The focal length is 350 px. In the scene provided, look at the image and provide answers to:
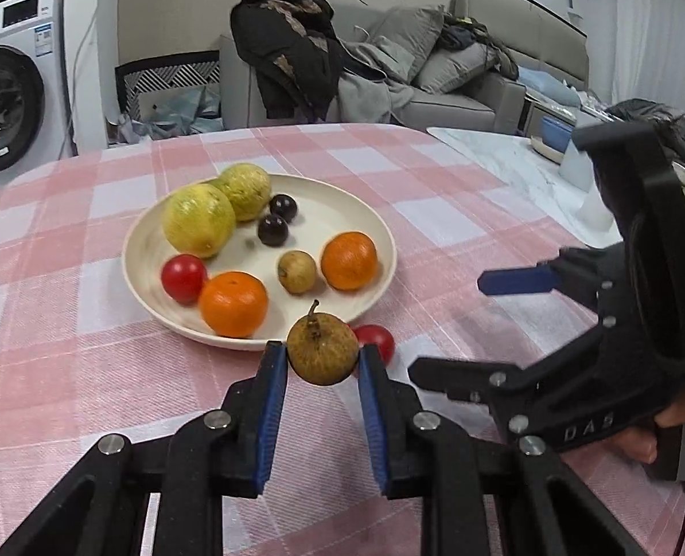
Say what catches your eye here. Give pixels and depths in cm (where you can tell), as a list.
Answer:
- small brown fruit (322, 351): 11.5 cm
- red tomato (378, 341)
- plate (378, 223): 27.6 cm
- bench (45, 361): 15.8 cm

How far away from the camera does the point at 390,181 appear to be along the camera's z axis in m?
0.40

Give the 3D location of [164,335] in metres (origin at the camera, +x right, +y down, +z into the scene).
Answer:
(-0.109, 0.036, 0.197)

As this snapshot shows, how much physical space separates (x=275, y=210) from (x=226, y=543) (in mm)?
242

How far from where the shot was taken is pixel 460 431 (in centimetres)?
7.4

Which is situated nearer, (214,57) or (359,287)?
(359,287)

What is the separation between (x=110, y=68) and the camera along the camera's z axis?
1015 mm

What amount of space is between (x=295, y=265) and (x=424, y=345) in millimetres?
98

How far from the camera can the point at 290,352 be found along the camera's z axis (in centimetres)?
12.0

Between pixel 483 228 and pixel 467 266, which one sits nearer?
pixel 467 266

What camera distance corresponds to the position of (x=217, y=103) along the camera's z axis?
1.53 metres

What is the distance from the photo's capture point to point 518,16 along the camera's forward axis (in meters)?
1.80

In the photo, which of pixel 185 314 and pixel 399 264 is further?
pixel 399 264

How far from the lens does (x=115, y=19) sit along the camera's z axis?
0.99 meters

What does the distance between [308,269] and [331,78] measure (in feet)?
3.32

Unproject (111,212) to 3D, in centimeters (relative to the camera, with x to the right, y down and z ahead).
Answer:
(-22.1, -6.1, 28.2)

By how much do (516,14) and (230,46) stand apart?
2.08m

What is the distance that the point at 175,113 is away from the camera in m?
1.42
